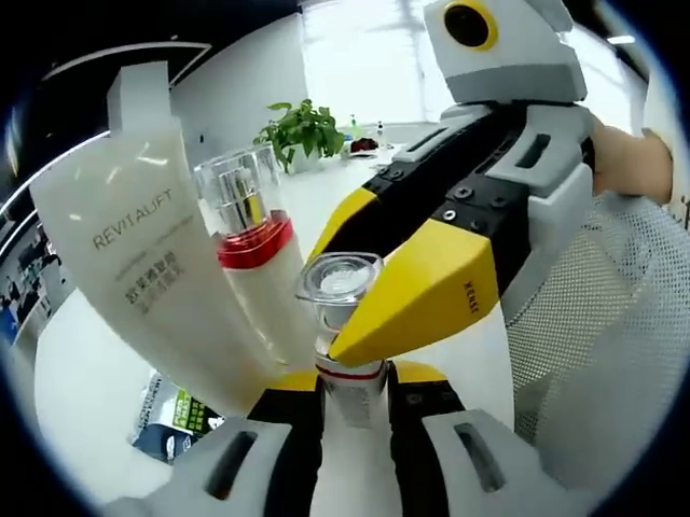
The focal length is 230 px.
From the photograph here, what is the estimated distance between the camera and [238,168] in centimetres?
8.0

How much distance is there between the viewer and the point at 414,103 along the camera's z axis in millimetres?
1816

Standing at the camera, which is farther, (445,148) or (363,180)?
(363,180)

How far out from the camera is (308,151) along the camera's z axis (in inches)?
32.14

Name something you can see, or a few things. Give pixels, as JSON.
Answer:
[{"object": "small bottle", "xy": [343, 323]}, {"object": "REVITALIFT tube", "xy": [146, 248]}]

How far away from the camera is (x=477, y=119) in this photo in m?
0.082

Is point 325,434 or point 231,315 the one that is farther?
point 325,434

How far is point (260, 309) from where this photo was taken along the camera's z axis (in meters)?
0.097

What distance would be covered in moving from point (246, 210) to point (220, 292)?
36mm

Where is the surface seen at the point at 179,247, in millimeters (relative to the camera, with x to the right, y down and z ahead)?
(-55, -4, 58)

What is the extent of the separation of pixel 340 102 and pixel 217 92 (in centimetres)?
180.8

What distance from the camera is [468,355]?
158 mm

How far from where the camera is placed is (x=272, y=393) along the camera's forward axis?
3.04 inches

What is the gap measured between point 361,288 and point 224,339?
0.184 feet

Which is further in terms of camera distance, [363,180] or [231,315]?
[363,180]

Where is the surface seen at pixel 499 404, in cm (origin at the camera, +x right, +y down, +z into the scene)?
(11.0, 10.8, 11.4)

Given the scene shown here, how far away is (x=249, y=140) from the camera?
2.384m

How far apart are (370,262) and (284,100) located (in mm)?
2772
